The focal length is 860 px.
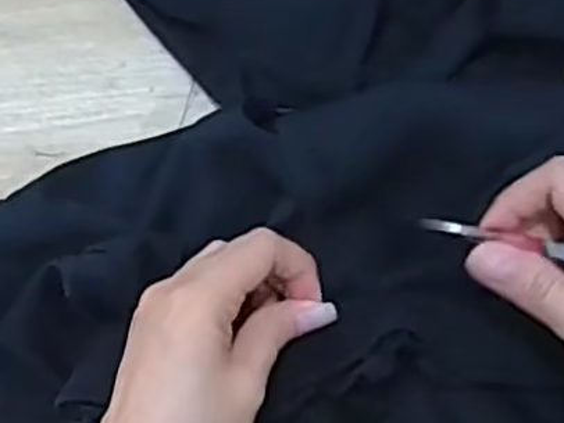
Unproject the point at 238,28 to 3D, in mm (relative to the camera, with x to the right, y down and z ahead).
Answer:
(-22, -88, 436)

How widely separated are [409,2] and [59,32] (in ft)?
0.605

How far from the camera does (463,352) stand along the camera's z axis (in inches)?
15.43

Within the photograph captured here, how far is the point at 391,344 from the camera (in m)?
0.369

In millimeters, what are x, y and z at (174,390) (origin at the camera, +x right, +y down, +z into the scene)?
(-42, 70, 331)

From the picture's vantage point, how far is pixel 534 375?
0.394 m

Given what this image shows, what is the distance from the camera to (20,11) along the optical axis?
475 millimetres

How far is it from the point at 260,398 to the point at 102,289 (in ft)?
0.315

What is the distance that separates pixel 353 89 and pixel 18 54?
18.2 cm

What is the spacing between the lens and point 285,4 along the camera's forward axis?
43.8cm

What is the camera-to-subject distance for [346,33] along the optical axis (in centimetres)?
43.7

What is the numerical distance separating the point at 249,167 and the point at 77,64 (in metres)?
0.126

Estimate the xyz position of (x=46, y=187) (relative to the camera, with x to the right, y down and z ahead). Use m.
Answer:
(-0.120, -0.012, 0.435)

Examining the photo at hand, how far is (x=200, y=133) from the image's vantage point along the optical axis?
418mm

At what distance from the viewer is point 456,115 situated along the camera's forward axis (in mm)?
432

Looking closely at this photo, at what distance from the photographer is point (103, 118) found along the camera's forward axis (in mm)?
460
